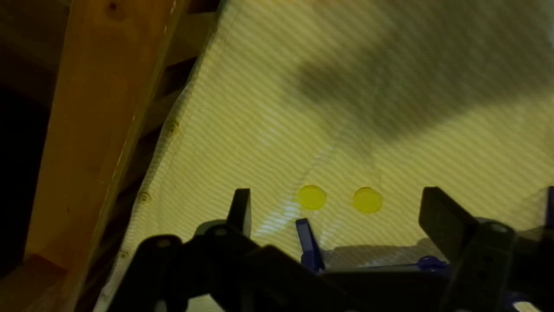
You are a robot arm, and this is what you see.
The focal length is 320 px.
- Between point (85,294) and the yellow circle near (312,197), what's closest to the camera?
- The yellow circle near (312,197).
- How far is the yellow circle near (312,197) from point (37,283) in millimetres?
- ~296 mm.
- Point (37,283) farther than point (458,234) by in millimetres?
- ~191 mm.
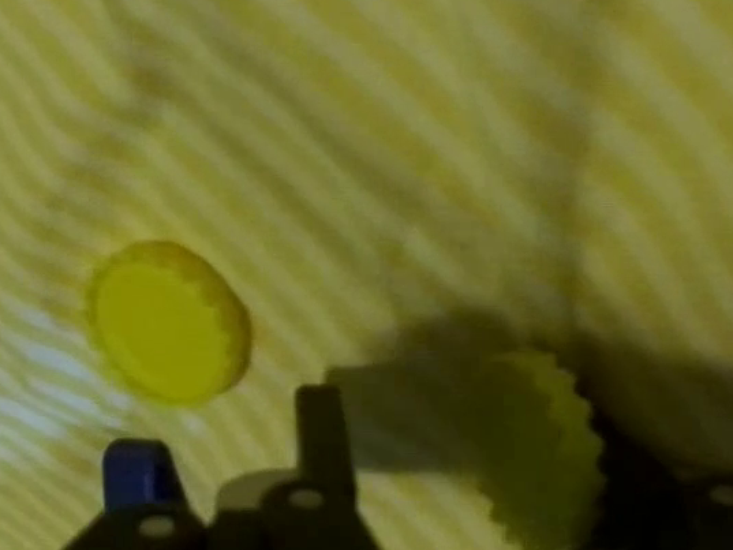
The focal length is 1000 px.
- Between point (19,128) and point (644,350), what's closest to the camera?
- Point (644,350).
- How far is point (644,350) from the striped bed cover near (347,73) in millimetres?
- ~57 mm.
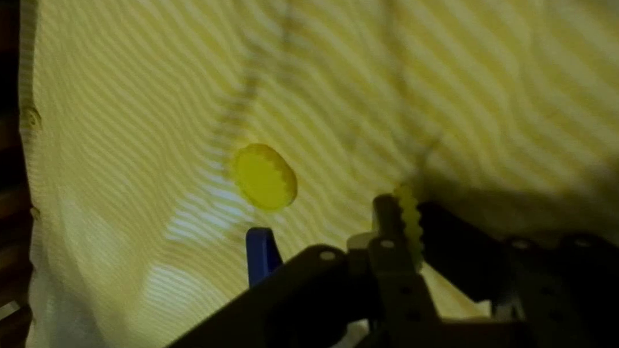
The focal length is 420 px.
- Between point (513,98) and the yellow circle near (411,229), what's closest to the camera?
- Point (513,98).
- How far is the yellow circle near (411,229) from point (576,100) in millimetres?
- ~61 mm.
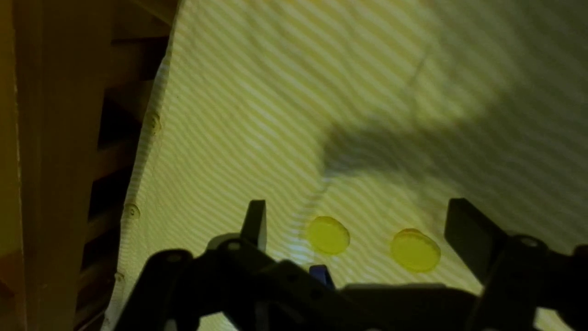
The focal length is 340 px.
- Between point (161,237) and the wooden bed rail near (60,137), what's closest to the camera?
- The wooden bed rail near (60,137).
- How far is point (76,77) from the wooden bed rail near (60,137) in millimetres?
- ~44 mm.
